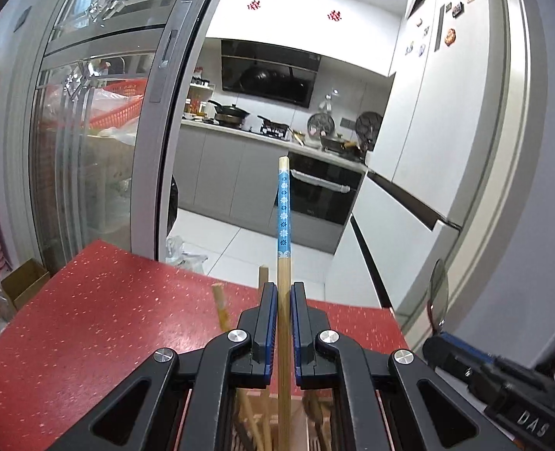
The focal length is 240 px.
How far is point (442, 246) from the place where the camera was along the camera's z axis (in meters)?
0.47

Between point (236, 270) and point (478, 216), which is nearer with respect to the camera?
point (478, 216)

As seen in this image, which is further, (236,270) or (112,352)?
(236,270)

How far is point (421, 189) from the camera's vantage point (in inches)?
23.57

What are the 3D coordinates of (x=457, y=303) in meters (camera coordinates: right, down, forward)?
(0.351, 0.152, 0.354)

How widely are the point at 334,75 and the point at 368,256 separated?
1830 millimetres

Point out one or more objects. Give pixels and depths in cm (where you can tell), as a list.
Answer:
- cardboard box (25, 284)
- bamboo chopstick (283, 211): 14.9 cm
- sliding glass door (99, 137)
- white fridge (436, 118): 55.6 cm
- red table (88, 311): 29.4 cm

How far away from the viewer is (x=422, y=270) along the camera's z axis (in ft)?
1.65

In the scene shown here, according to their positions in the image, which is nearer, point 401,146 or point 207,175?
point 401,146

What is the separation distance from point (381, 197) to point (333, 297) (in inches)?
22.99

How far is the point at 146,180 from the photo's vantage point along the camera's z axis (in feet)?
1.39

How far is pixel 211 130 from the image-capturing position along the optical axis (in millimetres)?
1760

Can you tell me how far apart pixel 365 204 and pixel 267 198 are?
92.5cm

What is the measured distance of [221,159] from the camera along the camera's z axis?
1834mm

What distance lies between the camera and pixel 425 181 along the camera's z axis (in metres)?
0.58

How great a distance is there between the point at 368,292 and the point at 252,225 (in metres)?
1.35

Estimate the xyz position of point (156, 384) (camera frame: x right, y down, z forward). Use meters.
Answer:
(-0.036, 0.047, 0.053)

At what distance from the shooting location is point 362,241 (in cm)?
102.1
